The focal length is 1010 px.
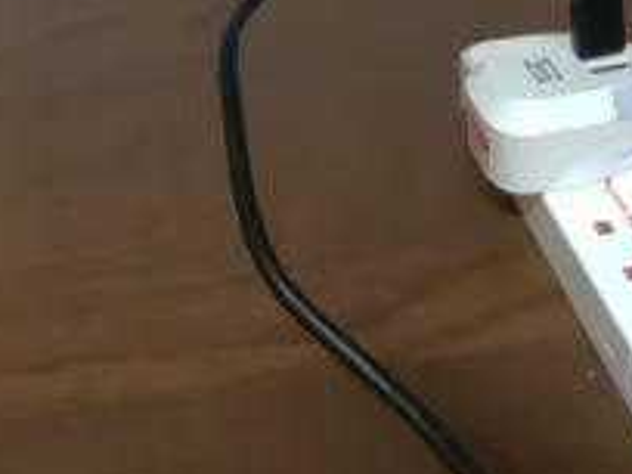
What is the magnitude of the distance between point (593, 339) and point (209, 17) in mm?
283

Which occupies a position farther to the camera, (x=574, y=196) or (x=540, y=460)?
(x=574, y=196)

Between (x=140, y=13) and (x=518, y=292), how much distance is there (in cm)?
28.5

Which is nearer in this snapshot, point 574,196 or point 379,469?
point 379,469

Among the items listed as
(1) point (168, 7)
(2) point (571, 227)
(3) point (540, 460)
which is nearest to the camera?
(3) point (540, 460)

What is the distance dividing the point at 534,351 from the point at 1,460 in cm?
16.6

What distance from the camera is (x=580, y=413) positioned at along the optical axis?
30.4 centimetres

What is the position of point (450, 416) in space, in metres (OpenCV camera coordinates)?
(0.038, 0.051, 0.308)

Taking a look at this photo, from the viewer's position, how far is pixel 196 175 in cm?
41.4

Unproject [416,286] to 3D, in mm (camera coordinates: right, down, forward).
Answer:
(33, 16, 349)

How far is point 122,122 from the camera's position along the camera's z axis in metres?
0.450

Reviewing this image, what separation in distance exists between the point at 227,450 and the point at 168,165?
0.495 ft

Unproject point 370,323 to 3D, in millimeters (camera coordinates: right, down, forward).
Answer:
(17, 27, 339)

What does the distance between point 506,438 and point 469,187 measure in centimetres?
11.4

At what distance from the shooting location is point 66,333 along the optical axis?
1.152 feet

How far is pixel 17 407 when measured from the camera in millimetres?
327

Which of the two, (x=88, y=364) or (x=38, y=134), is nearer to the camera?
(x=88, y=364)

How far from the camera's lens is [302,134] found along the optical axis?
1.398ft

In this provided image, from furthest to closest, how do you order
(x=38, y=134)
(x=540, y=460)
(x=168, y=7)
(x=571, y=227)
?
(x=168, y=7), (x=38, y=134), (x=571, y=227), (x=540, y=460)

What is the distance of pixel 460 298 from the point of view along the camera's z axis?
34.3cm

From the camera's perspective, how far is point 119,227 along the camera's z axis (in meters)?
0.392

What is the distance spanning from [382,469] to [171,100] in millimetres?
224

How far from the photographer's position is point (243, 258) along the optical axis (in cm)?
37.0
